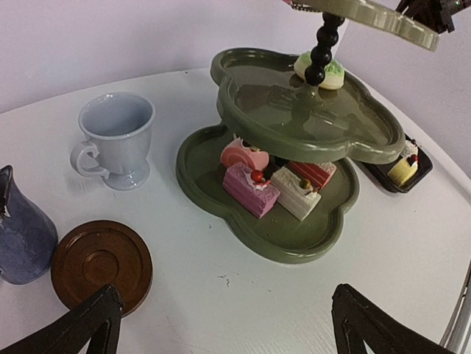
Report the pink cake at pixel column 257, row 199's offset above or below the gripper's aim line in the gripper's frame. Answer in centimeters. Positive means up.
-6.3
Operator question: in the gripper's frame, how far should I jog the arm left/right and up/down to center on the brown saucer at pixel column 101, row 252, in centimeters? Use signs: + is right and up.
[-13.3, -8.6]
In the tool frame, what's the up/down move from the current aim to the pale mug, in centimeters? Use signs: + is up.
+2.4
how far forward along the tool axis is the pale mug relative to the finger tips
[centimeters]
21.8
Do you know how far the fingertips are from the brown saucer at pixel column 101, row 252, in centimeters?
19.4
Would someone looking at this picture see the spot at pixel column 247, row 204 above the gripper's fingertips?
Yes.
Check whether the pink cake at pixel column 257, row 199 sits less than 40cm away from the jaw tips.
Yes.
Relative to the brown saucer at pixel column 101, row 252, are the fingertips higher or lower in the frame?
Lower.
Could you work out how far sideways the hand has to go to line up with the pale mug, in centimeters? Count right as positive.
-13.9
